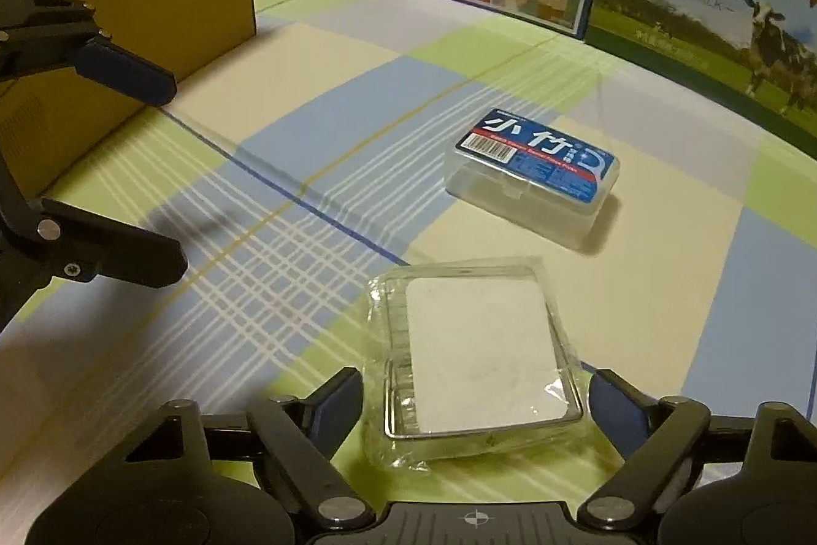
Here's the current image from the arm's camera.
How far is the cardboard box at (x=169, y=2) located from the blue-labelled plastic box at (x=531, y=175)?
319 mm
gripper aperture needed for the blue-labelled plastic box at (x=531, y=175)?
80 mm
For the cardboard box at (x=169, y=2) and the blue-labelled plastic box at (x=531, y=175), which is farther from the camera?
the cardboard box
